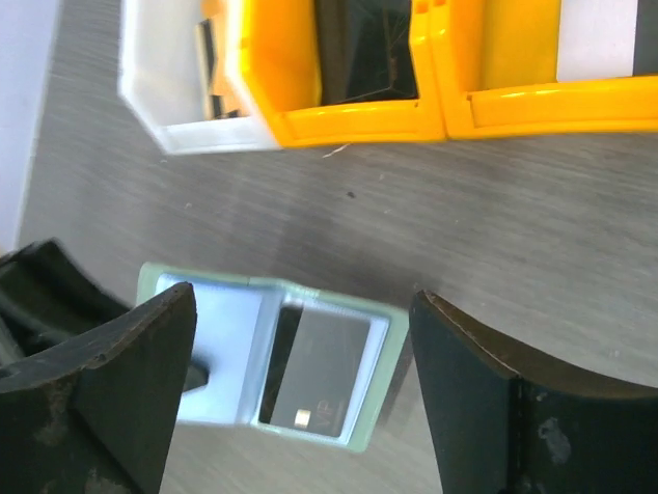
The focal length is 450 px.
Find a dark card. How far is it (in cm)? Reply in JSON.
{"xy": [319, 346], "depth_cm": 25.9}
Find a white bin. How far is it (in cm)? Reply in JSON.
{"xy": [163, 93], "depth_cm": 36.5}
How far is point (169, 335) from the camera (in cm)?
12.2
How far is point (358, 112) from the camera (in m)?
0.273
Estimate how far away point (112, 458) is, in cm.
8.7
